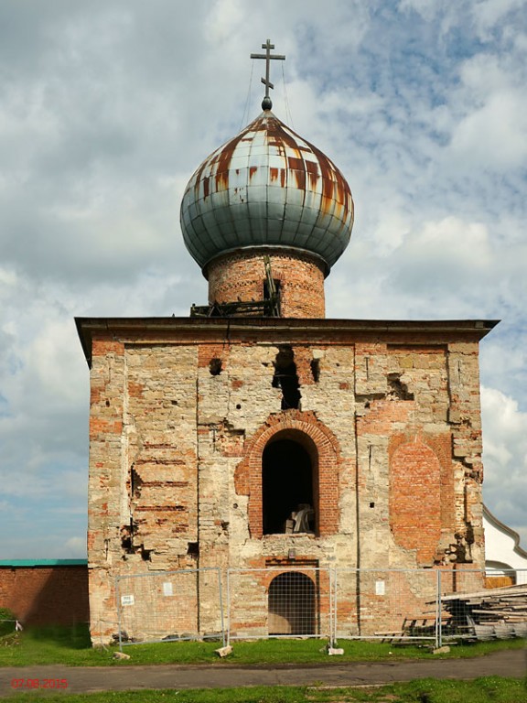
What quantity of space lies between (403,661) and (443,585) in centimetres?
402

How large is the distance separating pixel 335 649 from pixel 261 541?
11.0 feet

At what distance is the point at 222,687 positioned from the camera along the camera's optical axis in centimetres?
1138

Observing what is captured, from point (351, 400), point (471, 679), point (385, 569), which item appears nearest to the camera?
point (471, 679)

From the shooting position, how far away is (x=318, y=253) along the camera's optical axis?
21.3 meters

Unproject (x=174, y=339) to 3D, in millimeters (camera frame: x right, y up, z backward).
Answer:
(-1852, 256, -18078)

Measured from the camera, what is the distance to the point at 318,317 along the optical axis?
20.9m

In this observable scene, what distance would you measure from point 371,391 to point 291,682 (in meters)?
7.41

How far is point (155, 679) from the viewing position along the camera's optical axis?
12211mm

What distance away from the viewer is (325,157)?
2159 cm

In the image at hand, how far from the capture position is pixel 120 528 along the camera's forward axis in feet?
55.7

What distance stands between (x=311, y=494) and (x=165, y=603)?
202 inches

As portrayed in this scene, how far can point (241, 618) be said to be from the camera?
16.7 m

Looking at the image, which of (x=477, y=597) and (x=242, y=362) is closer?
(x=477, y=597)

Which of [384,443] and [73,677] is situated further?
[384,443]

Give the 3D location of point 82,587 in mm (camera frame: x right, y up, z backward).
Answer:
(-4445, -5796, -21422)

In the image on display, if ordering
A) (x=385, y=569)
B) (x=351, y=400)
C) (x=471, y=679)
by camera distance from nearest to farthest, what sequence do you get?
(x=471, y=679)
(x=385, y=569)
(x=351, y=400)

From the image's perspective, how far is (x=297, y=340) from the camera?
18.3 metres

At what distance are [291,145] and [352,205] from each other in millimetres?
2184

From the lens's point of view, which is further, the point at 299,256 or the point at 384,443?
the point at 299,256

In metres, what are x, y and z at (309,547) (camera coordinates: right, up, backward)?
(0.91, -3.88, -17.22)

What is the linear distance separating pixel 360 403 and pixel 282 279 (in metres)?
4.11

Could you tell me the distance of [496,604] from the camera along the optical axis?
15.2 metres
